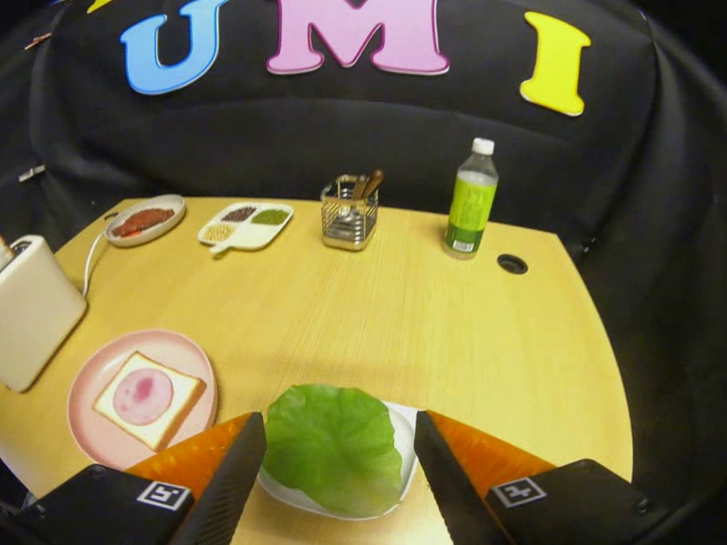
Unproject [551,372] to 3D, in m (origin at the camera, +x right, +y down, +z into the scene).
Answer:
(0.234, 0.135, 0.322)

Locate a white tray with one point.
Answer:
(406,435)

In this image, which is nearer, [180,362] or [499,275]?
[180,362]

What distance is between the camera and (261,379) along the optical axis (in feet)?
1.054

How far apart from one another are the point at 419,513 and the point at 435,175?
2.161 ft

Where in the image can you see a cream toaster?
(22, 316)

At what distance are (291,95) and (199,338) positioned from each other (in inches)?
21.62

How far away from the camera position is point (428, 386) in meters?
0.316

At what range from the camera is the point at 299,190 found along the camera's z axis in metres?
0.699

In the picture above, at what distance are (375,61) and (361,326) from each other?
550mm

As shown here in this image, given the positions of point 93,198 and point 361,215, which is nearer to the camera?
point 361,215

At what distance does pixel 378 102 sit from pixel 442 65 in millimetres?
158

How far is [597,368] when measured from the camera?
0.318 meters

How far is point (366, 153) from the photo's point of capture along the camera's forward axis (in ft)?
2.035

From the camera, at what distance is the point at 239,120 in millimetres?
584

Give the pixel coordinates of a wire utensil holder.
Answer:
(350,213)

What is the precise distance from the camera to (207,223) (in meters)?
0.568

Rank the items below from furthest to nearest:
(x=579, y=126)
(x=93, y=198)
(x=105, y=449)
(x=93, y=198) > (x=579, y=126) > (x=105, y=449)

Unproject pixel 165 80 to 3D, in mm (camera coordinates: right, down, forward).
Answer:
(-451, -535, 494)

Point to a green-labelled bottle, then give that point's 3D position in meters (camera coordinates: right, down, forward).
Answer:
[472,202], at (0.159, -0.118, 0.434)

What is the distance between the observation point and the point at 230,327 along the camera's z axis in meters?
0.381

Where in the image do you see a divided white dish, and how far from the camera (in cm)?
[246, 223], 56.2 cm

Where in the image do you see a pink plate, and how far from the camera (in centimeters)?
(91, 385), 25.7 centimeters
